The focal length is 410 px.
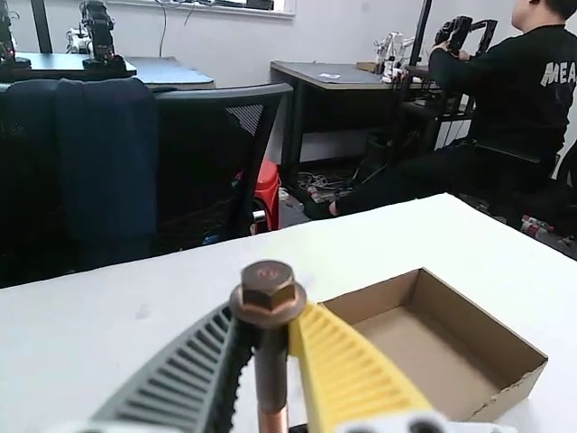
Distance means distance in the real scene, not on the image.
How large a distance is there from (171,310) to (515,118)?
4.915 feet

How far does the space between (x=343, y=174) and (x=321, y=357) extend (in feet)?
8.789

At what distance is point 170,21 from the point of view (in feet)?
7.289

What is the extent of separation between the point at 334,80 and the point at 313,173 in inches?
26.56

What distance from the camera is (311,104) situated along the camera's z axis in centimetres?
253.8

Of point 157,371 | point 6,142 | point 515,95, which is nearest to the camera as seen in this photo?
point 157,371

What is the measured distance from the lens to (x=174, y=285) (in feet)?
1.876

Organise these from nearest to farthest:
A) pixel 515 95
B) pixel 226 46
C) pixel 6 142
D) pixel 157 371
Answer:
pixel 157 371
pixel 6 142
pixel 515 95
pixel 226 46

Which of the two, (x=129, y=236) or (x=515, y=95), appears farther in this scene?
(x=515, y=95)

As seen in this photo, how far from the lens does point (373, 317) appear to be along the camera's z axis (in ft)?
1.778

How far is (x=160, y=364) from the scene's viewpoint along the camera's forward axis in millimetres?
92

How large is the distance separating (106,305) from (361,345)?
509 mm

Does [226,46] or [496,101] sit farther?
[226,46]

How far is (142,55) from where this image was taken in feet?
7.344

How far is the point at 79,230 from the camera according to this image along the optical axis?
69.1 centimetres

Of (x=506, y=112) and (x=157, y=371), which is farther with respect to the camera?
(x=506, y=112)

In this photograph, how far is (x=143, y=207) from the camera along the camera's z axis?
702 millimetres

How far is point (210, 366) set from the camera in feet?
0.305

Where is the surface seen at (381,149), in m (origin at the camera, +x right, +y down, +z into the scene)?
(0.563, -0.426, 2.502)

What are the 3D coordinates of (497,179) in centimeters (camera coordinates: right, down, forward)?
(80.3, -15.0, 158.5)

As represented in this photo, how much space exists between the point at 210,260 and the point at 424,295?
317 mm

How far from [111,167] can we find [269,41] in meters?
2.113

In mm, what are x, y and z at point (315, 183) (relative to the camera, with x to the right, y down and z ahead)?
(158, -224, 2588)
